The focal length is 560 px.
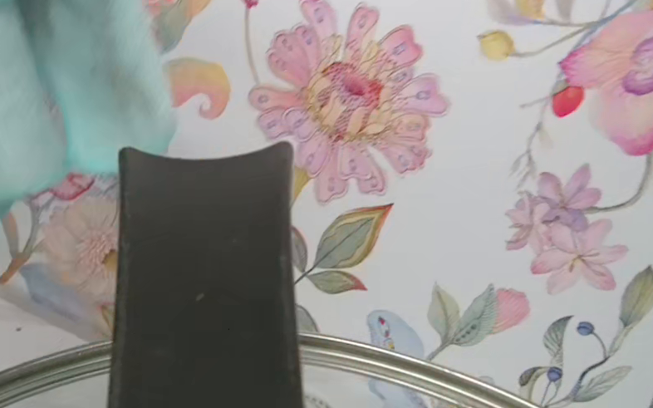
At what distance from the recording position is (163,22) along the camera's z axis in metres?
0.464

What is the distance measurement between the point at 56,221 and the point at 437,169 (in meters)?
0.368

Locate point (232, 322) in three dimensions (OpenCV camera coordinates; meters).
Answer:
(-0.016, 0.018, 0.089)

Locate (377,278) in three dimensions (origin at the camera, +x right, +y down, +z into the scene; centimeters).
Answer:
(4.0, 6.4, 51.9)

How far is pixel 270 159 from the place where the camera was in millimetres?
113

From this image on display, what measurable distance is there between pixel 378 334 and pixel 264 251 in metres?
0.455

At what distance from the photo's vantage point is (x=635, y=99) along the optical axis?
1.476 feet

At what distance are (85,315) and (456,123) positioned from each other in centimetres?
40.1

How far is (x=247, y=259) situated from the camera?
0.097m

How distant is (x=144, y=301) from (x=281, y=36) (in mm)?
397

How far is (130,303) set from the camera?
0.087 m

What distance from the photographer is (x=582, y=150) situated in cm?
46.4

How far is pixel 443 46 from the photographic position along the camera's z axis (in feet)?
1.480

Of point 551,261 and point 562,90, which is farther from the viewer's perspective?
point 551,261

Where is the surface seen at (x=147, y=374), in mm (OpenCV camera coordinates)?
(-28, 25, 81)

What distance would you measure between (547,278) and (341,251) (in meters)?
0.165

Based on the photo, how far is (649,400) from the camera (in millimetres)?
520

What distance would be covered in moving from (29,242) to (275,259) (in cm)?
54.0

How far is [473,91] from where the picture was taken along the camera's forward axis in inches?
18.11
